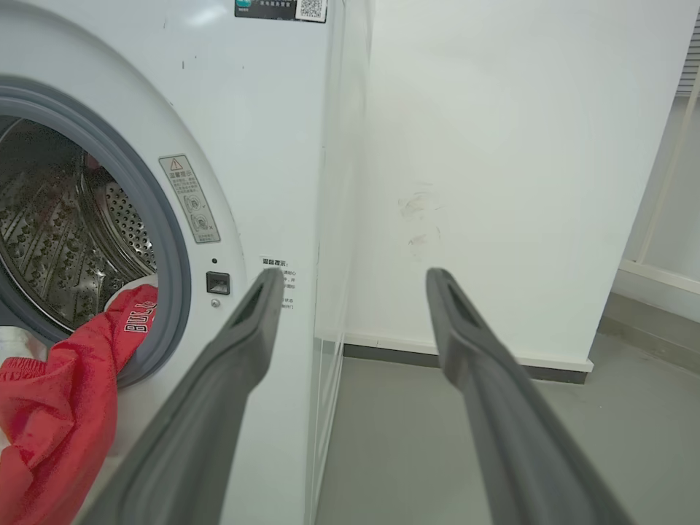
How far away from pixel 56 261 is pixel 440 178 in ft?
2.70

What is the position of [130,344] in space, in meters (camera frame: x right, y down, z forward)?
(-0.241, 0.090, 0.392)

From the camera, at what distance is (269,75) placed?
0.865ft

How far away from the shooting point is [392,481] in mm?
701

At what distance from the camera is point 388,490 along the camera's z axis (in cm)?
68.3

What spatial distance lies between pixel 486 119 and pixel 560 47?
0.688 ft

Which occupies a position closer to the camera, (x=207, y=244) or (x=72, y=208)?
(x=207, y=244)

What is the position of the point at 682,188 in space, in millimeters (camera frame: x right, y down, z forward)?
(1186, -264, 1234)

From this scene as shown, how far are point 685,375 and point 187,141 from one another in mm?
1545

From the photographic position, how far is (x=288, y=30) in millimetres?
253

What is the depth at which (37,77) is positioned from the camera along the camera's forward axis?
297mm

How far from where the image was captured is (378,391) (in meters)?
0.94

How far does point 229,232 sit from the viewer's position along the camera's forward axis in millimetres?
329

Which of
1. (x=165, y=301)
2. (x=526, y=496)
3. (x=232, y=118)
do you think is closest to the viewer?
(x=526, y=496)

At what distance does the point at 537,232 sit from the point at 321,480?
0.75 meters

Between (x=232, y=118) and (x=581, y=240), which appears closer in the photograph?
(x=232, y=118)

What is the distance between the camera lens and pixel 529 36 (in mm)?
763

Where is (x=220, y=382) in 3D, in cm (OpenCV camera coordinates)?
(-2.6, 2.4, 7.3)

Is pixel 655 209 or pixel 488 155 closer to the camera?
pixel 488 155

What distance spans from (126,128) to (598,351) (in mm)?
1449

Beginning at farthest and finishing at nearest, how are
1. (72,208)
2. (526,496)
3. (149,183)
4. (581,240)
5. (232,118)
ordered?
(581,240), (72,208), (149,183), (232,118), (526,496)

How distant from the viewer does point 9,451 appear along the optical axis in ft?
0.91

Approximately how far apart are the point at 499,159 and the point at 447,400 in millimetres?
616
